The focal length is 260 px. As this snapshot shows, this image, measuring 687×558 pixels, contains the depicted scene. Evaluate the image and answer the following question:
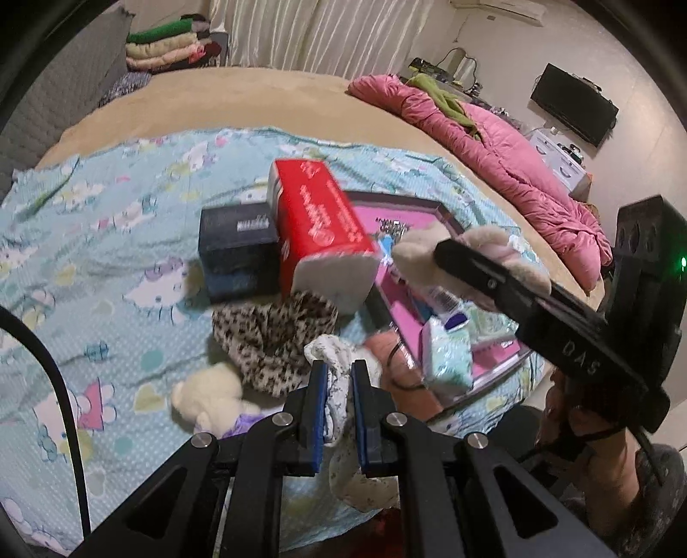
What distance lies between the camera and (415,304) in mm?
301

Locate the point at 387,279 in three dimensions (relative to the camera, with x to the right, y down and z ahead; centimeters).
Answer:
(5.5, -2.5, 30.9)

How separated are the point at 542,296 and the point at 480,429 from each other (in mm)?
214

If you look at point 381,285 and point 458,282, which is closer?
point 458,282

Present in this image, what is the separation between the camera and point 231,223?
0.731ft

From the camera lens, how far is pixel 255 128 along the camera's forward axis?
1.531 ft

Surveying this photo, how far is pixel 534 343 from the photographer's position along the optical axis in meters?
0.082

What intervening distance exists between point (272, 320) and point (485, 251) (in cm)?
16.5

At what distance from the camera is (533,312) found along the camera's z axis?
8.3 cm

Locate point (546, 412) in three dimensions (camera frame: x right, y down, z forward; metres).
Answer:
(0.138, 0.076, 0.125)

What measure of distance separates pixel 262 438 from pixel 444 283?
119mm

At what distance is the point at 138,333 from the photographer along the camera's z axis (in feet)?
0.621

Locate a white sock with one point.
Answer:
[339, 386]

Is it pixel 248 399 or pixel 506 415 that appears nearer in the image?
pixel 248 399

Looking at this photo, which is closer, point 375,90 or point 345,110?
point 345,110

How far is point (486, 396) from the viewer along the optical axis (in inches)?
10.05

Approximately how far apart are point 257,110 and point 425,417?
0.778 meters

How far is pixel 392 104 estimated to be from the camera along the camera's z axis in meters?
0.852
